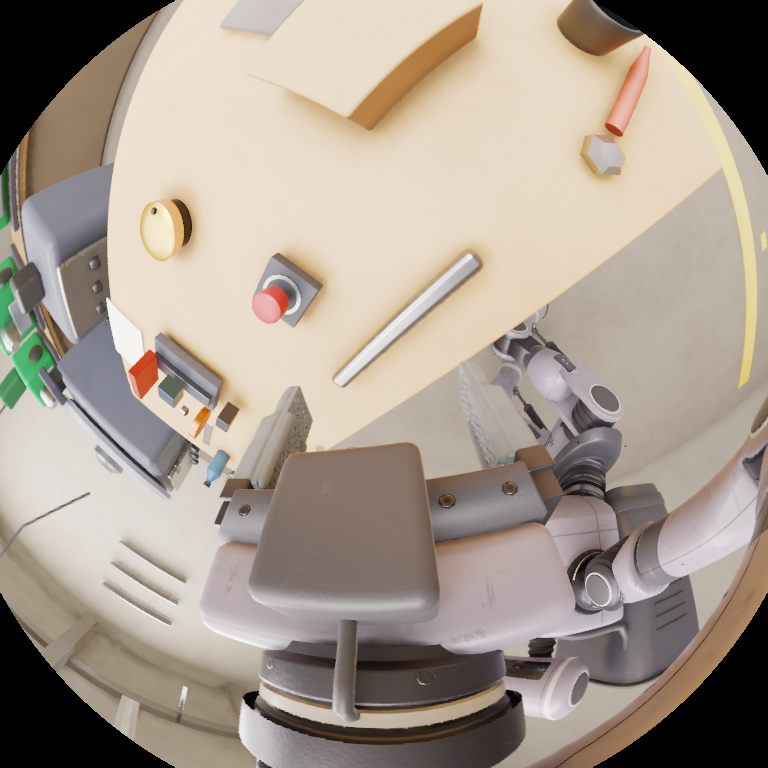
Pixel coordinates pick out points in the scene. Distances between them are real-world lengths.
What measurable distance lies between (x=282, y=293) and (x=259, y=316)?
0.05 m

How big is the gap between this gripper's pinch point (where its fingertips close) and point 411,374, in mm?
317

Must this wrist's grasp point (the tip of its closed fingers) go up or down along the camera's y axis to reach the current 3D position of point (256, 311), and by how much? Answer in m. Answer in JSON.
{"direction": "up", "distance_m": 0.108}

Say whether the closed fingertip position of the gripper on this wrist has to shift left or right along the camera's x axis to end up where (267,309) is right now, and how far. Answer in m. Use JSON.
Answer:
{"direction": "left", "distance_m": 0.158}

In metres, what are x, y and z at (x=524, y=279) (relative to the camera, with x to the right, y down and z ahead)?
(0.193, -0.143, 0.306)

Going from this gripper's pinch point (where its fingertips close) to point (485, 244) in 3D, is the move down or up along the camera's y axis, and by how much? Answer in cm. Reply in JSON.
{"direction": "up", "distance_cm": 18.5}

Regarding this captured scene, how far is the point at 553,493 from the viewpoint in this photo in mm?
66

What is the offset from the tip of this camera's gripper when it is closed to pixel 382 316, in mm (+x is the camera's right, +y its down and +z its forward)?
(-1, -110, 242)

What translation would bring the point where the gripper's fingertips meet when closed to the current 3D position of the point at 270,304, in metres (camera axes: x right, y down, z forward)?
(-0.151, -0.112, 0.163)

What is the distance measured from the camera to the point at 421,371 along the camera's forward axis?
0.46 meters

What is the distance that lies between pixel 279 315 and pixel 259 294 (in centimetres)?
4.2

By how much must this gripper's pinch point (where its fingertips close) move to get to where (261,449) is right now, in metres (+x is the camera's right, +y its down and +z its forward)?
(-0.053, 0.024, -0.052)

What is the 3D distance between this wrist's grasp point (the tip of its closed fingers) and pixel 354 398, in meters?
0.40

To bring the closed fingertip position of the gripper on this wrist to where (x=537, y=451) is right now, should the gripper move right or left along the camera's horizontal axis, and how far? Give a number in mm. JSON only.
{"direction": "right", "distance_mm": 56}

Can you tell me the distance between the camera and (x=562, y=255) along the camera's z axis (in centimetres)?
26.6

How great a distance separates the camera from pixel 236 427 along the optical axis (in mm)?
788

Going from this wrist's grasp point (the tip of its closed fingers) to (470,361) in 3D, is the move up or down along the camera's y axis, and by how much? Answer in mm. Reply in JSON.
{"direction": "up", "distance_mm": 18}

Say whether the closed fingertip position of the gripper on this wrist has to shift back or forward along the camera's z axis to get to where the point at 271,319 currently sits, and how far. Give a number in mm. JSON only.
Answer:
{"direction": "forward", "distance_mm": 180}

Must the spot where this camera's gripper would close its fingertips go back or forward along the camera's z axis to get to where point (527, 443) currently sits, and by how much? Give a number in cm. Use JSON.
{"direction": "back", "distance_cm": 7.3}

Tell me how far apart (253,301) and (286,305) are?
0.05 meters
